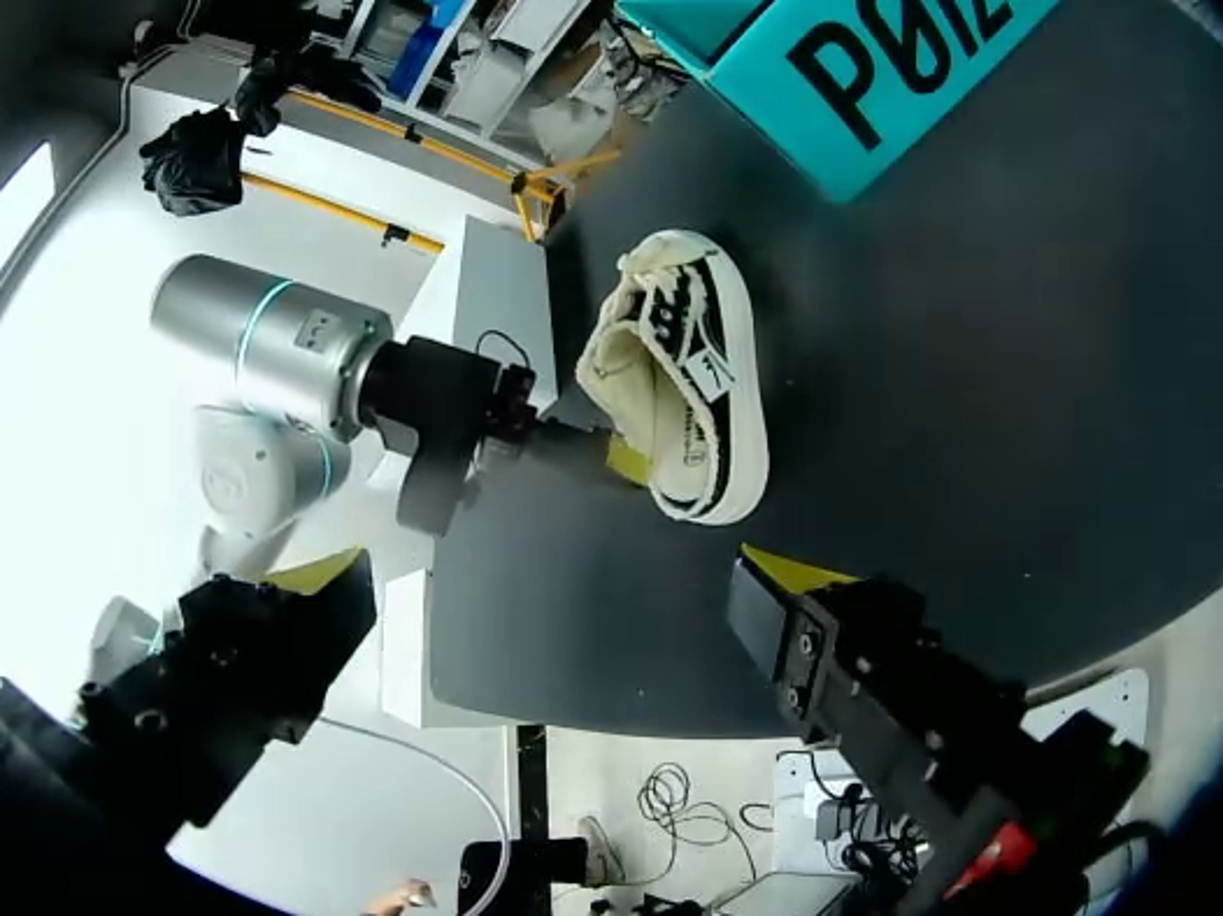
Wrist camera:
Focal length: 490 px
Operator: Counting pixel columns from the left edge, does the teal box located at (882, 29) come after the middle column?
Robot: yes
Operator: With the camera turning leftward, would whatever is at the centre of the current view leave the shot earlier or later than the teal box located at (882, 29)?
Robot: later
